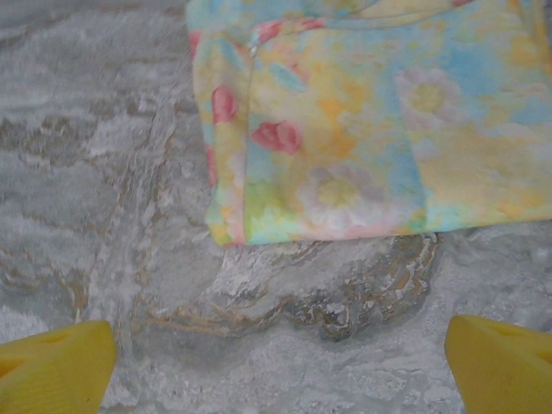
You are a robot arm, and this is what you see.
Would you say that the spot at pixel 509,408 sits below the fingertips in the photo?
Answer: yes
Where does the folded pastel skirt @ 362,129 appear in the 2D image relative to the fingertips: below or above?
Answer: above
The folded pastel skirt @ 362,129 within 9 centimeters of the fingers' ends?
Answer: no
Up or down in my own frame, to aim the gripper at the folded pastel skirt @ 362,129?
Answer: up
